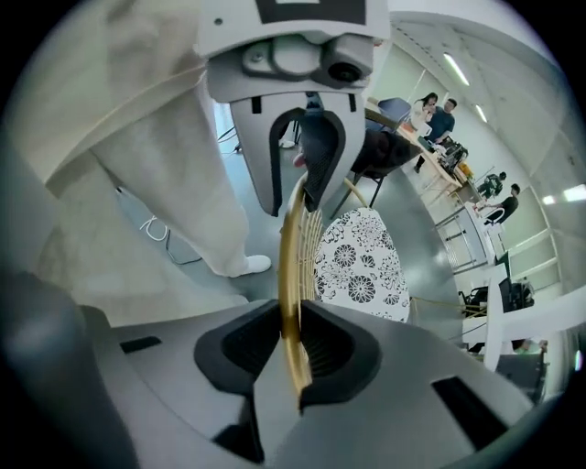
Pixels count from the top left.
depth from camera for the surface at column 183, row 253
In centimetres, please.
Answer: 86 cm.
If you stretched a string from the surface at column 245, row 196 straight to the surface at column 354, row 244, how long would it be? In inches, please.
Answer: 38 in.
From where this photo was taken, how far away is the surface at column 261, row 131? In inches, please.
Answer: 3 in.
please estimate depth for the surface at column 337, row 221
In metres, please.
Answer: 0.40 m.
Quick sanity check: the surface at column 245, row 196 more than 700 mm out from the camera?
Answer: Yes.
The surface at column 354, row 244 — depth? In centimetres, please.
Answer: 42 cm.
